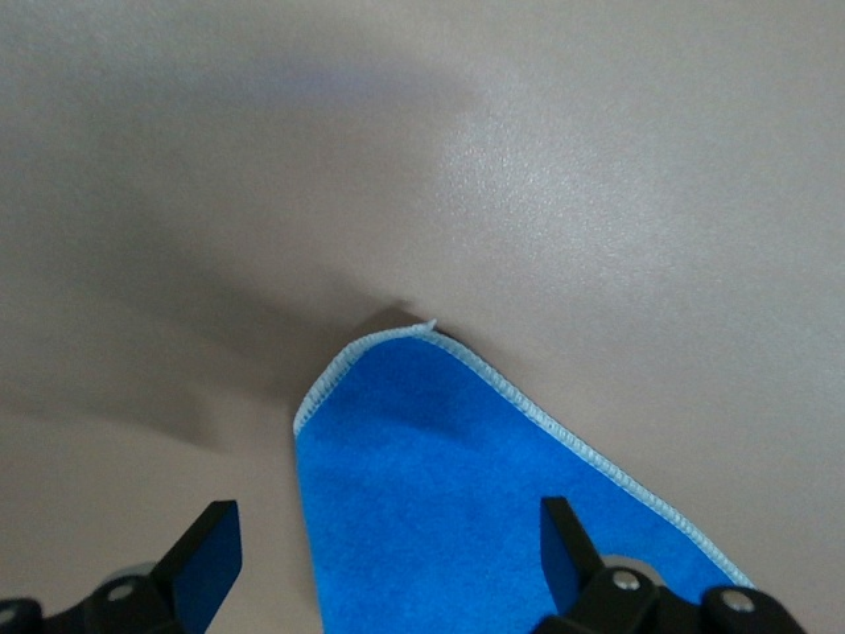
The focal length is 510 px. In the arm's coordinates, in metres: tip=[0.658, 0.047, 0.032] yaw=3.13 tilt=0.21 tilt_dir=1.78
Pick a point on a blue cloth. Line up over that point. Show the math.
Blue cloth: at (427, 458)
Where the gripper would land: (392, 454)
Gap right in the image ≈ 0.013 m
Gap up in the image ≈ -0.004 m
Image right, in the arm's axes = (cos(yaw), sin(yaw)) = (cos(3.13), sin(3.13)) = (-1.000, 0.012)
Image up, in the arm's axes = (-sin(yaw), cos(yaw)) = (-0.012, -1.000)
Move = gap right * image right + gap up * image up = 0.013 * (-1.000, 0.012) + (-0.004) * (-0.012, -1.000) = (-0.013, 0.004) m
Target = tip + move = (0.658, 0.047) + (-0.013, 0.004) = (0.645, 0.051) m
Length of the move = sqrt((-0.013)^2 + 0.004^2) = 0.014 m
Lined up already (within 0.02 m)? 0.014 < 0.02, so yes
